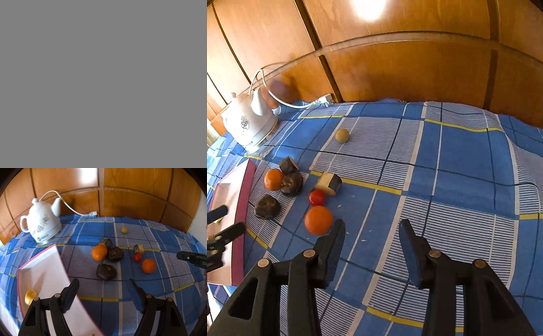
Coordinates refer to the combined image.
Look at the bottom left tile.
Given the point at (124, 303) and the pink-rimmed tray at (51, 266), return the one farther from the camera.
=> pink-rimmed tray at (51, 266)
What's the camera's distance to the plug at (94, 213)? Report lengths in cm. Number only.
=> 35.2
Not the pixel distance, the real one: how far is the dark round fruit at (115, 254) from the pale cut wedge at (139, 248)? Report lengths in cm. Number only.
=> 7.4
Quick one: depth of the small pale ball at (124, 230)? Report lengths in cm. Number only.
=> 27.9
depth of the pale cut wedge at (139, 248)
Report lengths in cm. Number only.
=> 20.9
